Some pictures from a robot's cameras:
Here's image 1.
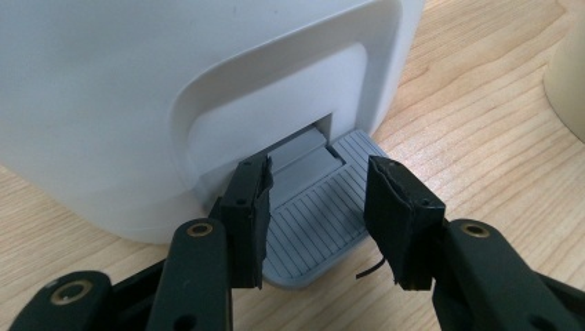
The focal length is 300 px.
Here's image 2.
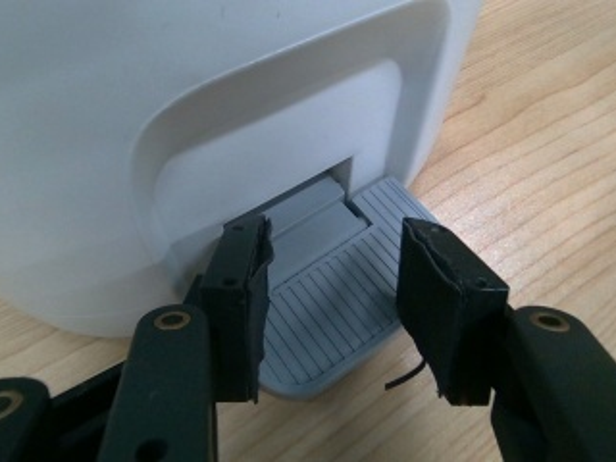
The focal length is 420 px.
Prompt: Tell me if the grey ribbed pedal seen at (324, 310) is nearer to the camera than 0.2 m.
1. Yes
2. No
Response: 1

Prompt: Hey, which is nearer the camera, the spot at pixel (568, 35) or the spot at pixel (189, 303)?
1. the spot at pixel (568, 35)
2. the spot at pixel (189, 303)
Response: 2

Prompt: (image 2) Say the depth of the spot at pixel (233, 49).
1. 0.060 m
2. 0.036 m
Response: 1

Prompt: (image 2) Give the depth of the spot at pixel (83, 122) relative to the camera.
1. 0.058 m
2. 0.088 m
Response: 1

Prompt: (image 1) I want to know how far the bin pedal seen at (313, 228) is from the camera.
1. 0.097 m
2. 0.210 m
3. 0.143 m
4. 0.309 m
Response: 1

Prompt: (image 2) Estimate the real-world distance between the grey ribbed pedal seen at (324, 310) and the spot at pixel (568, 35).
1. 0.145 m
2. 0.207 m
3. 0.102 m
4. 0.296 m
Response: 2

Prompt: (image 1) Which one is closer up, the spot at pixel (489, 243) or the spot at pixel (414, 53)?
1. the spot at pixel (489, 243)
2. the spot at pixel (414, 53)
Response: 1

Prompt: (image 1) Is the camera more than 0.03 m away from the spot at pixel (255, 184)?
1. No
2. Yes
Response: 2

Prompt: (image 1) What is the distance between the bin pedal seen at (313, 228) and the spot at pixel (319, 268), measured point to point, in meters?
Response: 0.013 m.

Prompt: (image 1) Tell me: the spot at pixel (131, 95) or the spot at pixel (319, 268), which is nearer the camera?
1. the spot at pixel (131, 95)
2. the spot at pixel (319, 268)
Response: 1

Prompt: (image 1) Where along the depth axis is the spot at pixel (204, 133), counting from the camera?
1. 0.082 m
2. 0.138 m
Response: 1

